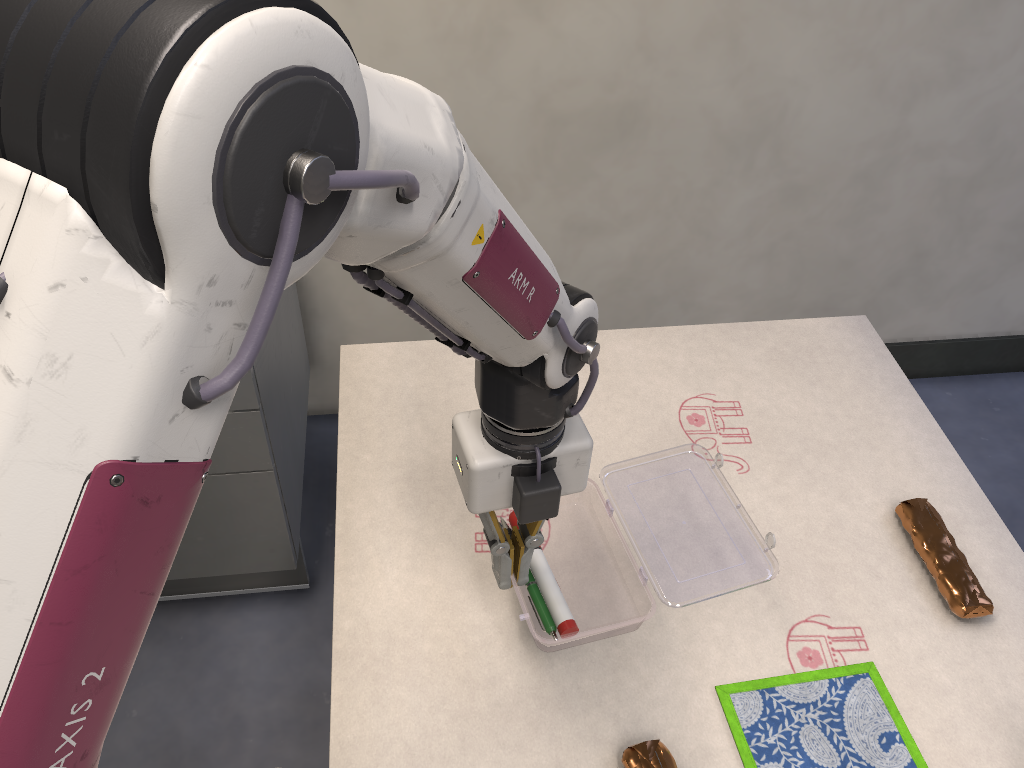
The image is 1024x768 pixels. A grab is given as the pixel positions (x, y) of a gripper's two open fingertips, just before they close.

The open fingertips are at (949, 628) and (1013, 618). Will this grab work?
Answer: No

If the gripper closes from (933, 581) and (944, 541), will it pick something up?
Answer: No

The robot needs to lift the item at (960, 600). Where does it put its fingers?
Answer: [[902, 568], [974, 553]]

